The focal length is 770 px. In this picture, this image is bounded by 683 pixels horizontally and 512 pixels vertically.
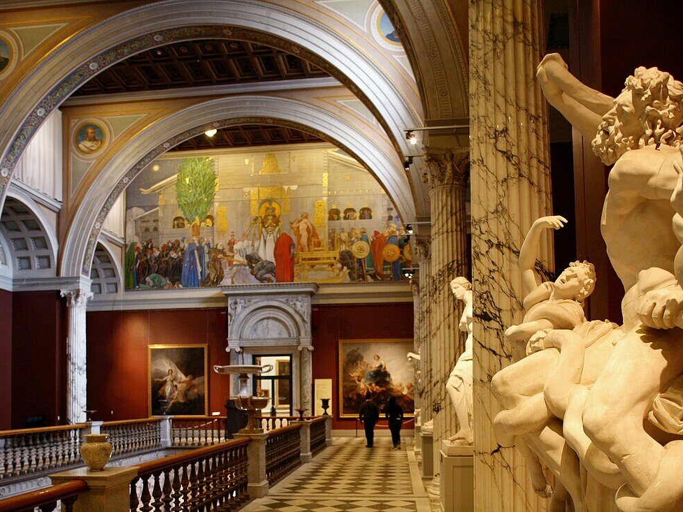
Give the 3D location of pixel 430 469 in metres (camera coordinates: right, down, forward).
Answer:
(1.50, 3.58, 12.91)

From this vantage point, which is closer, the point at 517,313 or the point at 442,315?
the point at 517,313

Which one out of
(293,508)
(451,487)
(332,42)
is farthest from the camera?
(332,42)

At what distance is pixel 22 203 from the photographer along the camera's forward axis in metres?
20.2

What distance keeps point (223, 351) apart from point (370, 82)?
1340cm

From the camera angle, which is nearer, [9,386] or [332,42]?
[332,42]

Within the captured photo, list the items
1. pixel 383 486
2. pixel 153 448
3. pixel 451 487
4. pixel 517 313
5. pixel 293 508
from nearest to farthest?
pixel 517 313, pixel 451 487, pixel 293 508, pixel 383 486, pixel 153 448

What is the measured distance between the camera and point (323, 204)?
1020 inches

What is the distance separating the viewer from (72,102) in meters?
21.7

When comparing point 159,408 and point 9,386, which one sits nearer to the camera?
point 9,386

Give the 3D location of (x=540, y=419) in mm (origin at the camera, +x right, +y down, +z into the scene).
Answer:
(686, 563, 2644)

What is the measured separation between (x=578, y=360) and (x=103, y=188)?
2061 cm

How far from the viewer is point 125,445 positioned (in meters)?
19.4

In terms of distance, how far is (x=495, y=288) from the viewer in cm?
470

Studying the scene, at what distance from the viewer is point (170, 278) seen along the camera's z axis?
26714mm

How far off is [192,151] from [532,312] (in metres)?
24.5

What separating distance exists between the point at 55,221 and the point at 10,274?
2.04 meters

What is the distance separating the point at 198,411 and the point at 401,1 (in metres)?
18.5

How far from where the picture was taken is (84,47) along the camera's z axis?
16741 mm

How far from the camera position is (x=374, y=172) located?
19946mm

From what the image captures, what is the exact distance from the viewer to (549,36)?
9827 mm

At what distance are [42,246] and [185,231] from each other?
5.93 meters

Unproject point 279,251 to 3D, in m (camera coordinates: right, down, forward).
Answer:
(-2.07, -0.17, 25.99)
